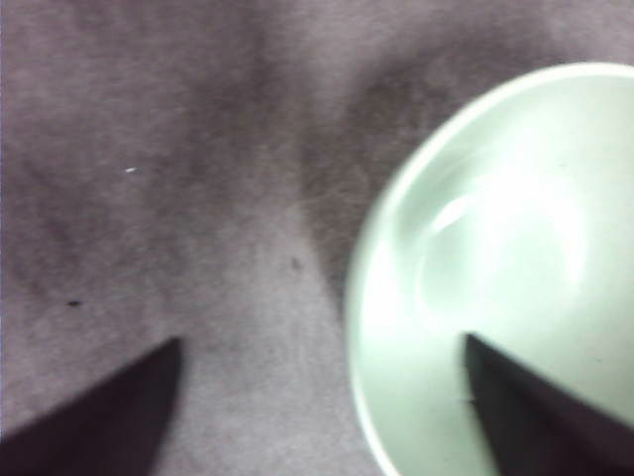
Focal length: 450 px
the green bowl located at (515, 267) from gripper fingertips ... 89 mm
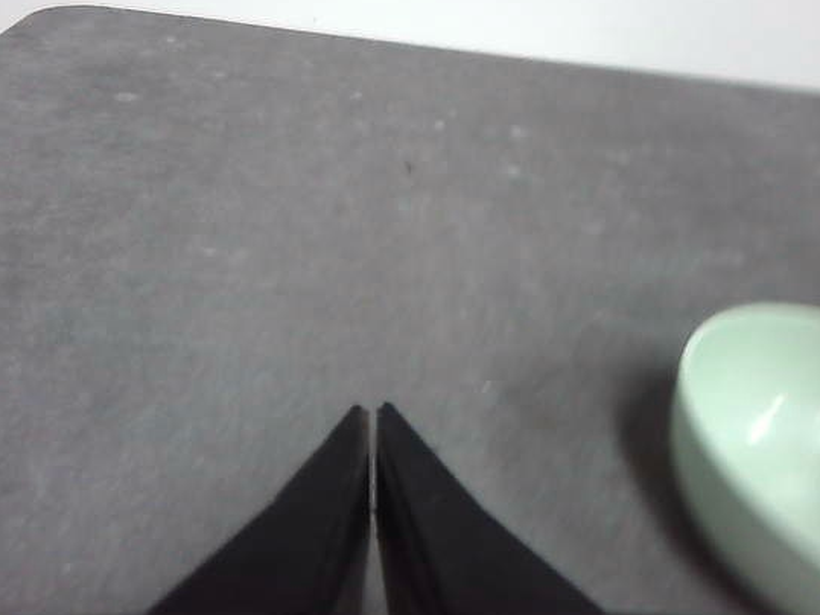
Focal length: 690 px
the bowl located at (772, 449) from gripper fingertips ... 241 mm
